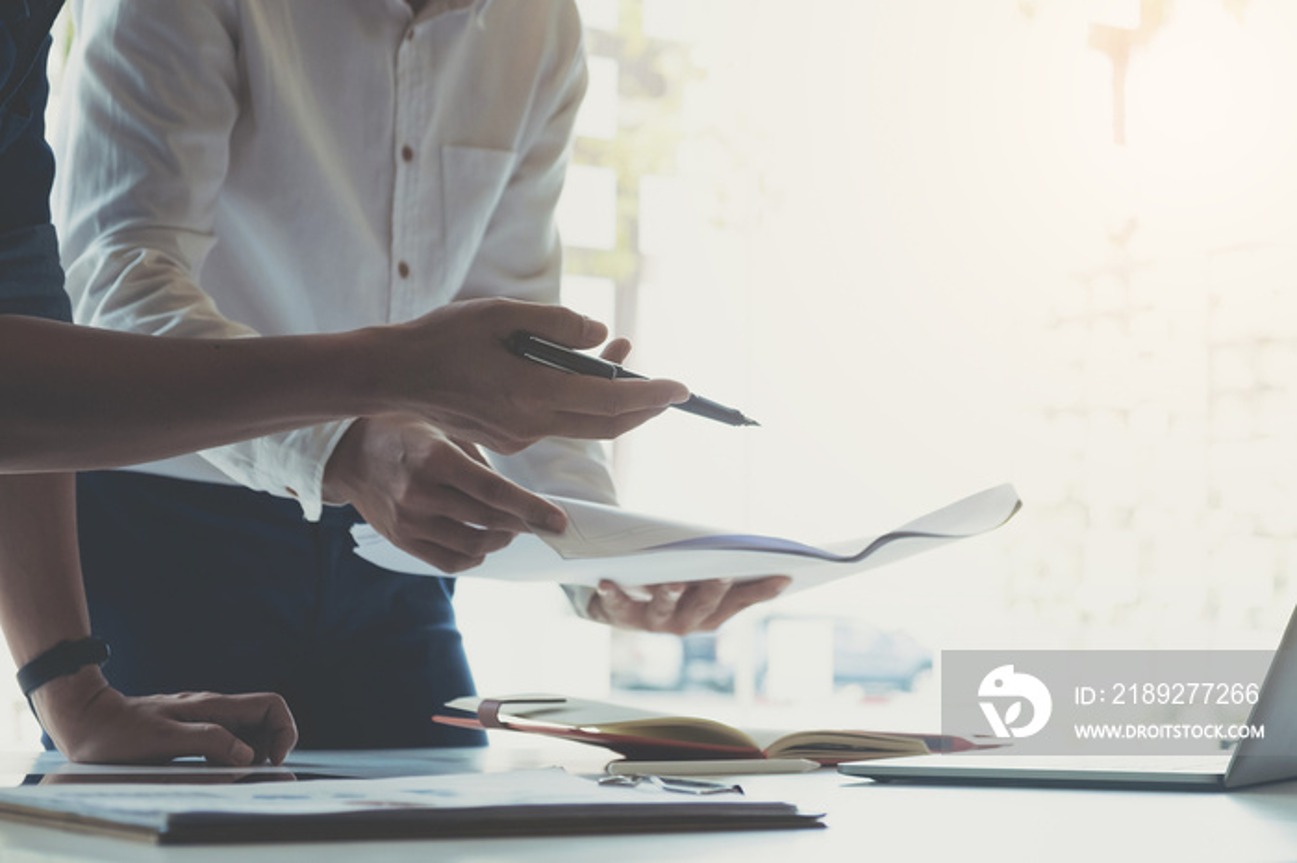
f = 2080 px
Prompt: What's the biggest dimension of the open document at [697, 547]?
Response: 300 millimetres.

